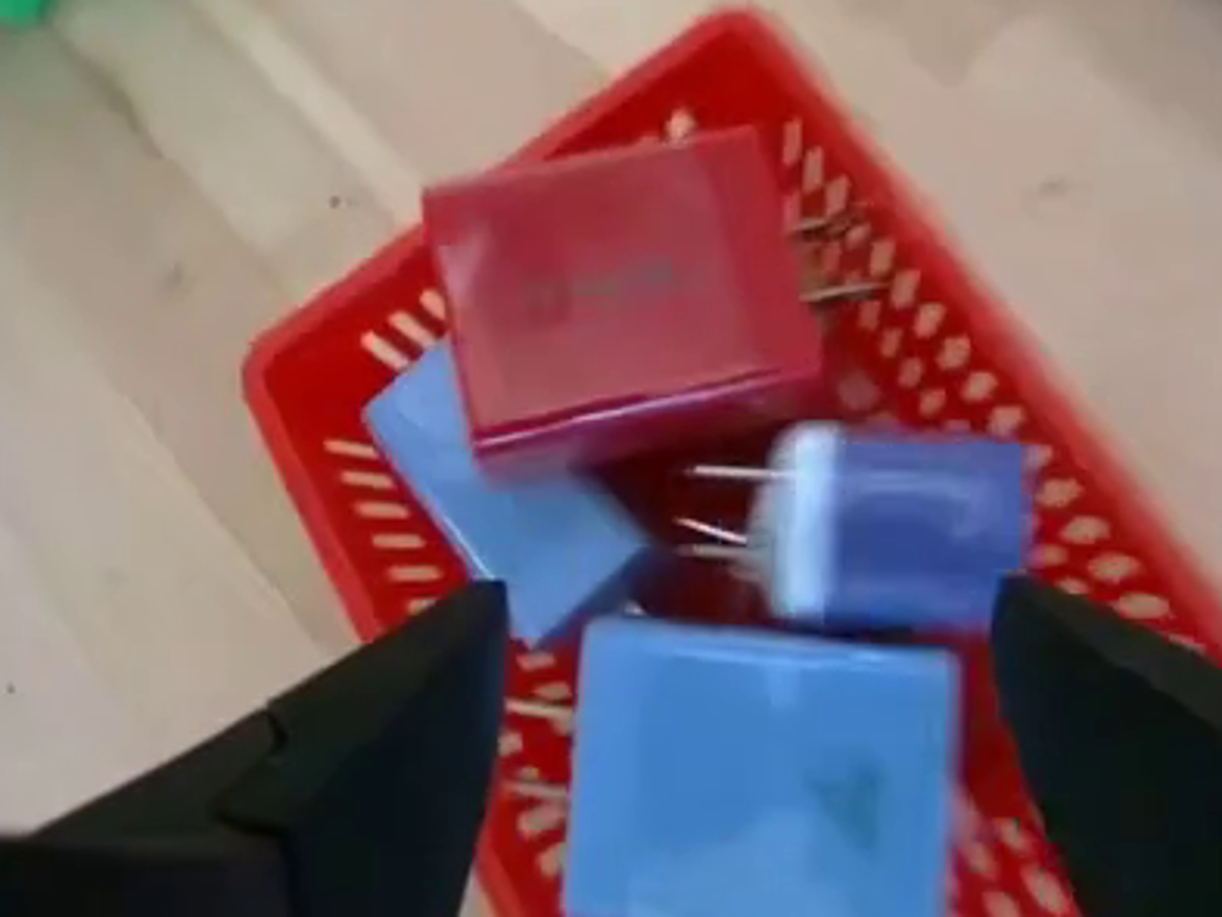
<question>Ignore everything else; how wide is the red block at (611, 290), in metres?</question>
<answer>About 0.055 metres</answer>
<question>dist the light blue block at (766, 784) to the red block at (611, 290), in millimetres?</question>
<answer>About 77 millimetres</answer>
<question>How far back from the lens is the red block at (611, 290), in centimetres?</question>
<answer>About 15.5 centimetres</answer>
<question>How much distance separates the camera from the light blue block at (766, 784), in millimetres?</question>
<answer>About 145 millimetres</answer>
